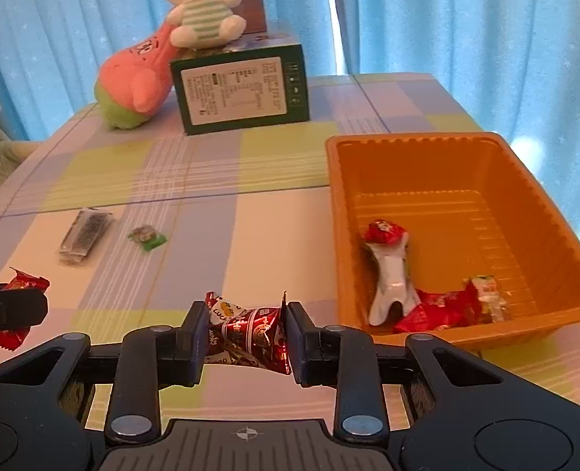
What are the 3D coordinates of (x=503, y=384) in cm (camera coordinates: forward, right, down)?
(6.7, 4.3, 3.0)

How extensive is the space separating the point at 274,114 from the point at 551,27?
0.668 m

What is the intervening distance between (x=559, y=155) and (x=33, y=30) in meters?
1.575

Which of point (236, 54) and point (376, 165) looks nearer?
point (376, 165)

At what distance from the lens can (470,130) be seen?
555 millimetres

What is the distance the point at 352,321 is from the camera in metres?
0.247

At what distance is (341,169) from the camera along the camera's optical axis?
420mm

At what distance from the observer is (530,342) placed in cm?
28.0

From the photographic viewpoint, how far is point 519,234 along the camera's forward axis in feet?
1.149

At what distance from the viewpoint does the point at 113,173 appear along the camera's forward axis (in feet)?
1.777

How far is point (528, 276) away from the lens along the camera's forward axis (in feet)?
1.075

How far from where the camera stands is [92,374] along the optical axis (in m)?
0.079

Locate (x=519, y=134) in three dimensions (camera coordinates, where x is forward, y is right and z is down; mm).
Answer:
(833, 570, -237)

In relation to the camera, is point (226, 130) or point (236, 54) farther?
point (226, 130)

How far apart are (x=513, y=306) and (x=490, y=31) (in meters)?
0.669

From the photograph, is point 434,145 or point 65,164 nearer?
point 434,145

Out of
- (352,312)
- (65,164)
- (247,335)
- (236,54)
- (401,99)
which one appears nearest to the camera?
(247,335)

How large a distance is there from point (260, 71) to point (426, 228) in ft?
1.101

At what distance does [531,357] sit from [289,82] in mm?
483

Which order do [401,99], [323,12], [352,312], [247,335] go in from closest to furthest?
[247,335], [352,312], [401,99], [323,12]

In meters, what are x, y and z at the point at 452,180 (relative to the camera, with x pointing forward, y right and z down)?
(0.437, 0.192, -0.063)

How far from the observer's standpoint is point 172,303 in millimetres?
353

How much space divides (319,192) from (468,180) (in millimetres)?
181
